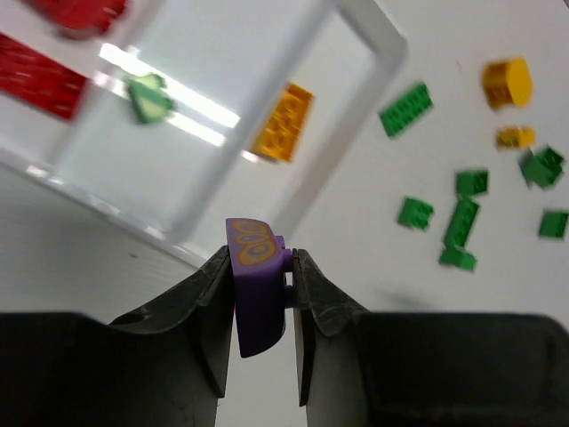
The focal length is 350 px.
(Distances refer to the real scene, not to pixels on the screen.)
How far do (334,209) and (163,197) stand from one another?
0.18 meters

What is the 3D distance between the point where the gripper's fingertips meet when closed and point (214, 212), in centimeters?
17.2

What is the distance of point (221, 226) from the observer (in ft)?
1.04

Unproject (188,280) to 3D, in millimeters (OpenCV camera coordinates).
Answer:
(-27, 19, 104)

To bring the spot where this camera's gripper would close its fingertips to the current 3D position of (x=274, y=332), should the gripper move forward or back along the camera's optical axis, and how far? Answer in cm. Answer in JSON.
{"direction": "back", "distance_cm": 2.2}

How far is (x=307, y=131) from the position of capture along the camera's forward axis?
1.094 feet

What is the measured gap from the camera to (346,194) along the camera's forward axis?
37.3cm

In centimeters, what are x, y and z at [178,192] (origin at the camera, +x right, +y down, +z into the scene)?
(-8.4, -2.0, 29.3)

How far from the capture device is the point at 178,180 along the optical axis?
29.1 cm

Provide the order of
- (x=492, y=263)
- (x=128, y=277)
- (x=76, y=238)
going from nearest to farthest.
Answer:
(x=76, y=238)
(x=128, y=277)
(x=492, y=263)

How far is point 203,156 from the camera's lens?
0.30 m

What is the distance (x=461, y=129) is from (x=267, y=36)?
0.28m

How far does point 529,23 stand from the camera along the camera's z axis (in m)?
0.44

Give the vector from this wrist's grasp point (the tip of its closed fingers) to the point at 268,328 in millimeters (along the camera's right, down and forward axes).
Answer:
(2, 24, -24)

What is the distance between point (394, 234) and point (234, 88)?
0.820 ft

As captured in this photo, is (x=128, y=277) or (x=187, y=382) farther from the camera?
(x=128, y=277)

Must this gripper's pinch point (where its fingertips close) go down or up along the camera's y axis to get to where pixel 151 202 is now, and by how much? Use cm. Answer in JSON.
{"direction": "up", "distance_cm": 2.9}

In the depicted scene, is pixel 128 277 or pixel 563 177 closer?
pixel 128 277

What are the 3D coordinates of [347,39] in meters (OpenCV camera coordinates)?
(0.066, -0.169, 0.332)

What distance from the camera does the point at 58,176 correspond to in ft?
0.82

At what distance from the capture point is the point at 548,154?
0.48 metres

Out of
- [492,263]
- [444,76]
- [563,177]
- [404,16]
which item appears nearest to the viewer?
[404,16]

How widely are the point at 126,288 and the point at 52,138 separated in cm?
13.1

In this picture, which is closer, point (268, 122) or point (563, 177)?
point (268, 122)

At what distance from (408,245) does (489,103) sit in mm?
211

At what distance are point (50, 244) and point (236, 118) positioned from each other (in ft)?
0.58

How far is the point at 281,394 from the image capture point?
393 millimetres
